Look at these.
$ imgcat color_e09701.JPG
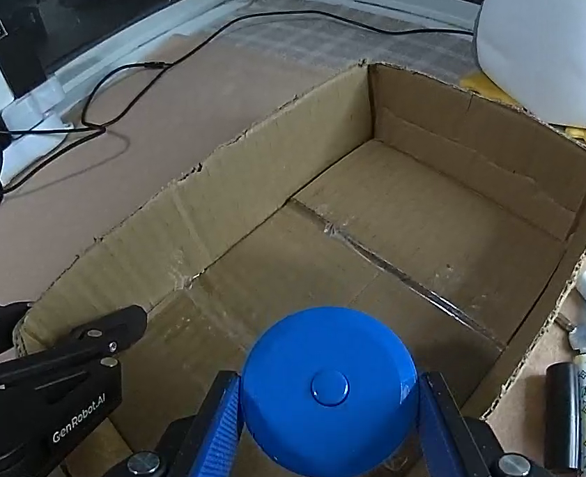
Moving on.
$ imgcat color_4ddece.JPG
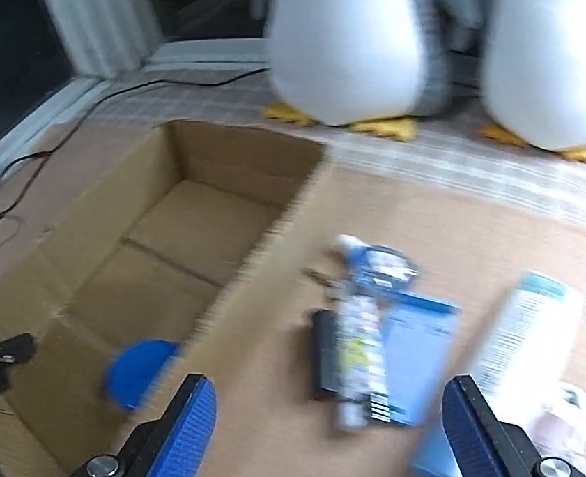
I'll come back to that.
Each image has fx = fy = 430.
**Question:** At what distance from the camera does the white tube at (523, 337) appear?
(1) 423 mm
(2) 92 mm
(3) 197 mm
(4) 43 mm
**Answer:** 3

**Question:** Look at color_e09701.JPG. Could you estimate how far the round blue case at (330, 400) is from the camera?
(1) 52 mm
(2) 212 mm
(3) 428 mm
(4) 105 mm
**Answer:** 4

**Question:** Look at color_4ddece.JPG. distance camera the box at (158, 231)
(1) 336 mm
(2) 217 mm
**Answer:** 1

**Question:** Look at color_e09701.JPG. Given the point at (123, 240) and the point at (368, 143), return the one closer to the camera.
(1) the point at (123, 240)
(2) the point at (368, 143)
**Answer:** 1

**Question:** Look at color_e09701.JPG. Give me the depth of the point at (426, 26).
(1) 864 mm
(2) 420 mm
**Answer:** 2

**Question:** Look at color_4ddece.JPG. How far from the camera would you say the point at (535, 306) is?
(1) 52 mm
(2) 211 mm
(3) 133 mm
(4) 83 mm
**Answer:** 2

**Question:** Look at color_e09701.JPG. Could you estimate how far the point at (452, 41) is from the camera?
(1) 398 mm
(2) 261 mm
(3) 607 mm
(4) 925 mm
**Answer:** 1

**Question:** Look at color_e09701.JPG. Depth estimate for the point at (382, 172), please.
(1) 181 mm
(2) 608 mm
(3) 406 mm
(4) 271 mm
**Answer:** 4

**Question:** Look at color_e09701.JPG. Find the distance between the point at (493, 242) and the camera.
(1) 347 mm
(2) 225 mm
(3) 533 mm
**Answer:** 2

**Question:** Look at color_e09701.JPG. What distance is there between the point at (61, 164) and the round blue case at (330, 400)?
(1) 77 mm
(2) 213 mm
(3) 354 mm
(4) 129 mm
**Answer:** 3

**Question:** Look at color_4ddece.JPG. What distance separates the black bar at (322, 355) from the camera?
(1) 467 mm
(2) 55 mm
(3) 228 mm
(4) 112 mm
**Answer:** 3

